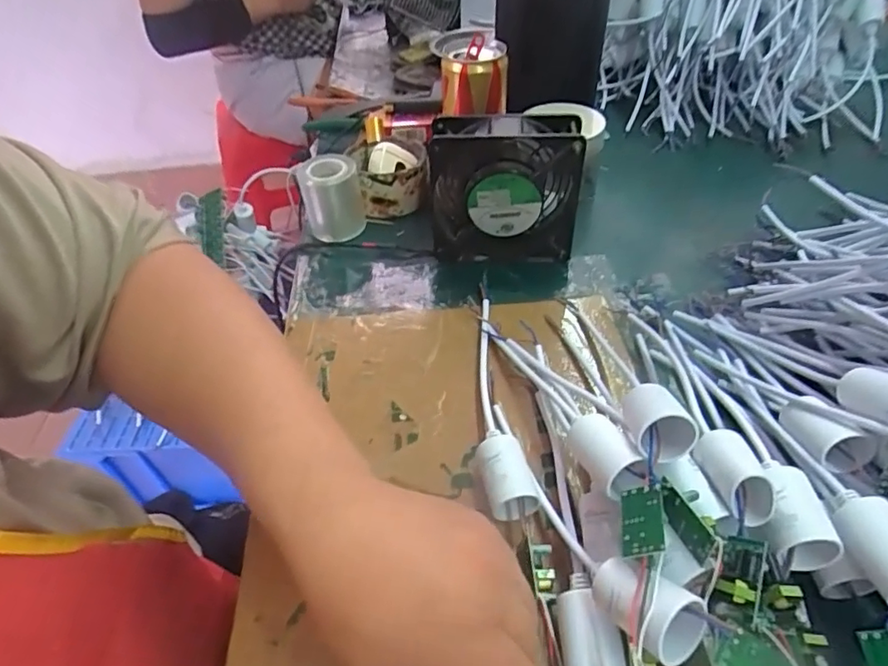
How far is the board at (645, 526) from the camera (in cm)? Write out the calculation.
Edges: (640, 487), (643, 556)
Physical size: about 3.2 cm
Size in the image = sqrt((643 - 640)^2 + (556 - 487)^2) = 69 px
Focal length: about 570 px
Depth = focal length * physical size / size in the image = 570 * 3.2 / 69 = 26.4 cm
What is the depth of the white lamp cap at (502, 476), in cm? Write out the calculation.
Edges: (491, 435), (521, 519)
Physical size: about 5.3 cm
Size in the image = sqrt((521 - 491)^2 + (519 - 435)^2) = 89 px
Depth = focal length * physical size / size in the image = 570 * 5.3 / 89 = 33.9 cm
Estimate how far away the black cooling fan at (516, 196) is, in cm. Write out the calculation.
Edges: (430, 181), (582, 181)
Physical size: about 13.0 cm
Size in the image = 582 - 430 = 152 px
Depth = focal length * physical size / size in the image = 570 * 13.0 / 152 = 48.8 cm
